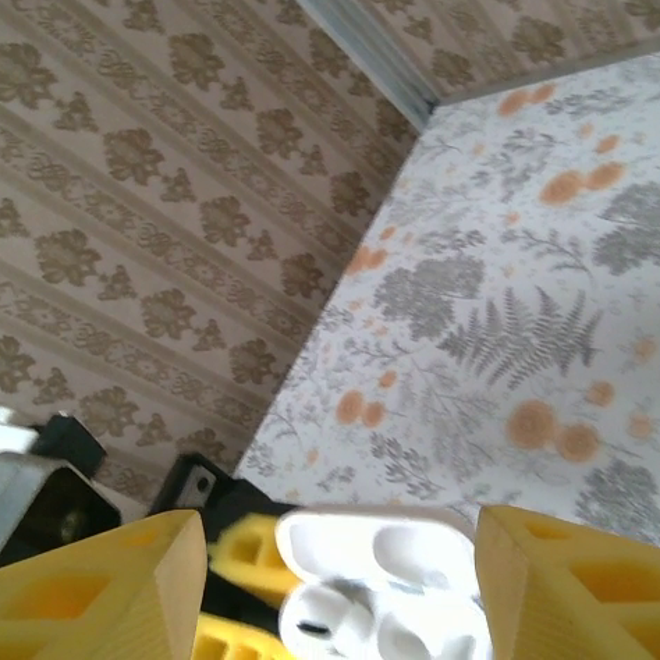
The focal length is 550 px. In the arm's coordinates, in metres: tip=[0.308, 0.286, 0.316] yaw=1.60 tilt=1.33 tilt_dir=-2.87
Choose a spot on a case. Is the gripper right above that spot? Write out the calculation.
Case: pixel (400, 549)
Where the gripper would land: right of the picture
Offset right in the picture ≈ -0.023 m
Offset up in the picture ≈ 0.018 m
Picture right, in the arm's axes = (cos(yaw), sin(yaw)) = (cos(1.60), sin(1.60)) = (-0.029, 1.000)
Picture up, in the arm's axes = (-sin(yaw), cos(yaw)) = (-1.000, -0.029)
Move = offset right × picture right + offset up × picture up = -0.023 × (-0.029, 1.000) + 0.018 × (-1.000, -0.029) = (-0.017, -0.024) m
Goal = tip + move = (0.308, 0.286) + (-0.017, -0.024) = (0.291, 0.262) m
Length of the move = √((-0.017)² + (-0.024)²) = 0.029 m
Lined up (within 0.02 m)? 0.029 ≥ 0.02, so no
